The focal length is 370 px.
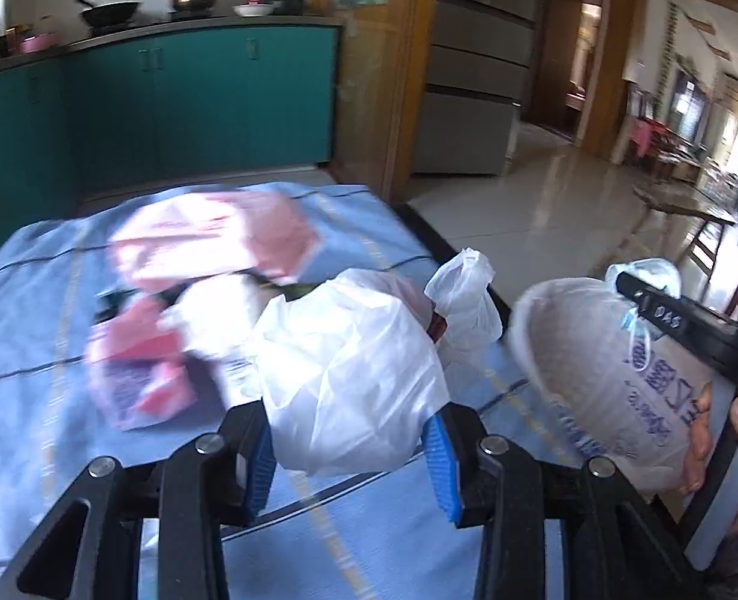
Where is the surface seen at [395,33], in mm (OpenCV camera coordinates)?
(105, -901, 1016)

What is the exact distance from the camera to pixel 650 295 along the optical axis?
173 mm

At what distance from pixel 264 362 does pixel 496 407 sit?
0.660ft

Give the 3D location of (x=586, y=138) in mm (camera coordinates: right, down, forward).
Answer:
(2527, -1799, 3396)

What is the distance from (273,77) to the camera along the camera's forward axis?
1.40 m

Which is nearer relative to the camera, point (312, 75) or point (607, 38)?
point (312, 75)

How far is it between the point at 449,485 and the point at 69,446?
0.775 feet

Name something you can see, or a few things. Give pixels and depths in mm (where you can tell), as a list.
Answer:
- crumpled white plastic bag [348,372]: 89 mm
- grey fridge [473,96]: 1674 mm
- blue tablecloth [6,378]
- pink packet [216,240]: 191 mm
- red wrapper [144,366]: 188 mm

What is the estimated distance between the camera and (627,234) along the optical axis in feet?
3.71

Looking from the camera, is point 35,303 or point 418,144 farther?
point 418,144

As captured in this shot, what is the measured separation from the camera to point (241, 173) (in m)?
1.64

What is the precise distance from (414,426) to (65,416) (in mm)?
242

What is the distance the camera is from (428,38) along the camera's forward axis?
3.540 feet

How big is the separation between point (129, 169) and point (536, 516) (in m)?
1.86

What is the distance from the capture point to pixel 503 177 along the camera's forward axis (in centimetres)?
214.3

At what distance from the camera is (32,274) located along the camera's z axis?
0.27 meters

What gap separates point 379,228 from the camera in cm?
41.0

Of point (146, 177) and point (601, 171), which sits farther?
point (601, 171)
